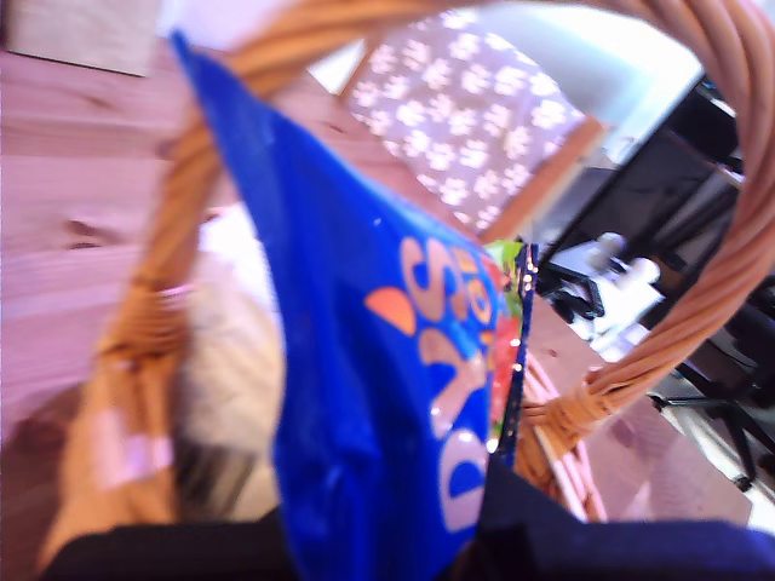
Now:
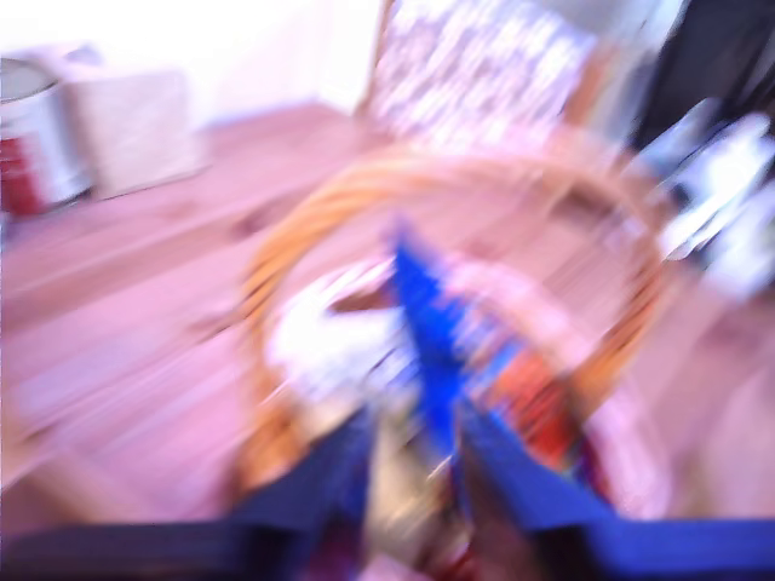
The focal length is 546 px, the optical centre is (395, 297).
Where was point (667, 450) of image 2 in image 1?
hidden
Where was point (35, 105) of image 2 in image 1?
out of view
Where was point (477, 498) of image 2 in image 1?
on the gripper
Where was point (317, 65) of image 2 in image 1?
hidden
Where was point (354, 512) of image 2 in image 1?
on the gripper
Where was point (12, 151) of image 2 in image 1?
out of view
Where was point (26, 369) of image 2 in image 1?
out of view
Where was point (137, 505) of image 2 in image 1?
out of view
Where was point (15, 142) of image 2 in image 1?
out of view
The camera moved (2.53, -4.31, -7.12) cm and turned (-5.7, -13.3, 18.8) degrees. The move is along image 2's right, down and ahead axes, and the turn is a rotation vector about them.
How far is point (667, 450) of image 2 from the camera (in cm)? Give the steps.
Same point in image 1: hidden, so can't triangulate
Estimated depth ≈ 38.8 cm
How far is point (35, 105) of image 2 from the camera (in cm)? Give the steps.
Same point in image 1: out of view, so can't triangulate
Estimated depth ≈ 46.7 cm
